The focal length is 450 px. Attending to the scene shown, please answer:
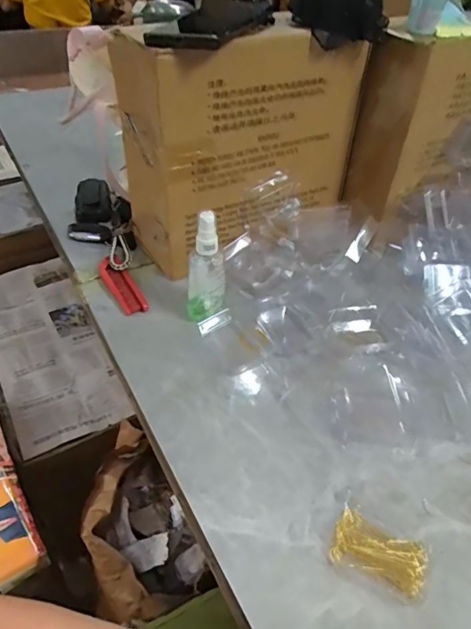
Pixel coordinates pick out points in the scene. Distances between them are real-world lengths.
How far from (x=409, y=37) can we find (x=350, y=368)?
0.390 metres

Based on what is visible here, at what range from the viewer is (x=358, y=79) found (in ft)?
1.851

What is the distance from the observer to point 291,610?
32.6 centimetres

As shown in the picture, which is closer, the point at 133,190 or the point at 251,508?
the point at 251,508

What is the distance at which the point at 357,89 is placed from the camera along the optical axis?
1.878 feet

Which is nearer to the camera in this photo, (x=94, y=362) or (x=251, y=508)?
(x=251, y=508)

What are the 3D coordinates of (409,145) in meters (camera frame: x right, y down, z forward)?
(0.224, -0.217, 0.580)

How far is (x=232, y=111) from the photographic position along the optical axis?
0.502 metres

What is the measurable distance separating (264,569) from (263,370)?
195mm

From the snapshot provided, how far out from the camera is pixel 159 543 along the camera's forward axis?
62.8cm

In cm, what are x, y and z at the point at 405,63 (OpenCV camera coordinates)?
(20.3, -30.0, 54.1)

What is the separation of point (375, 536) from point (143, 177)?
465mm

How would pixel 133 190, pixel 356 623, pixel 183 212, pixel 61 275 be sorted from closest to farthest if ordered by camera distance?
pixel 356 623 → pixel 183 212 → pixel 133 190 → pixel 61 275

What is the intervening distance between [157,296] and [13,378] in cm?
50.8

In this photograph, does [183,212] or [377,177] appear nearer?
[183,212]

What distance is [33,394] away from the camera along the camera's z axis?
2.916 ft

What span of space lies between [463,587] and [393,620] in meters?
0.065

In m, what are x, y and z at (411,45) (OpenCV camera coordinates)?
(0.207, -0.316, 0.531)

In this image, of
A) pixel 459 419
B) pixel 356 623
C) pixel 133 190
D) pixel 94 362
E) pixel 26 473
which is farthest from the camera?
pixel 94 362

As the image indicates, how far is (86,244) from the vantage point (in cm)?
65.7

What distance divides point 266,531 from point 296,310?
26.9 centimetres

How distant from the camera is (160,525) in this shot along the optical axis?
0.672 meters

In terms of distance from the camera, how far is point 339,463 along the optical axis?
40.9cm
